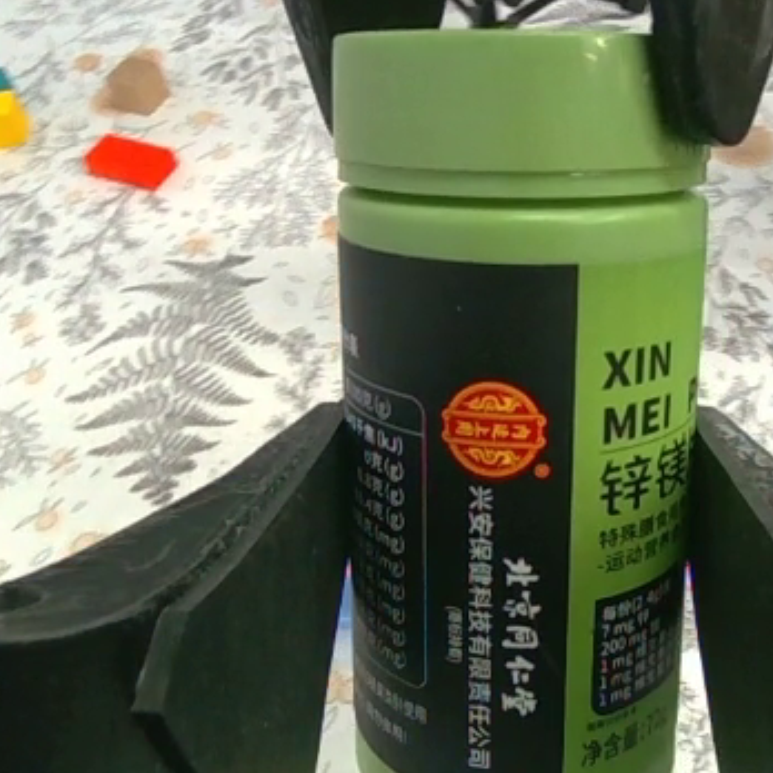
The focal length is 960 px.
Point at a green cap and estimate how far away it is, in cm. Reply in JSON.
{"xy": [483, 109], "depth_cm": 10.4}
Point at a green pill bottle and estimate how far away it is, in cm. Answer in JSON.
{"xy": [523, 214], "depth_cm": 10.7}
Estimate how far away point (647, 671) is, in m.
0.127
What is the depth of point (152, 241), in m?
0.540
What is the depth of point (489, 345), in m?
0.110
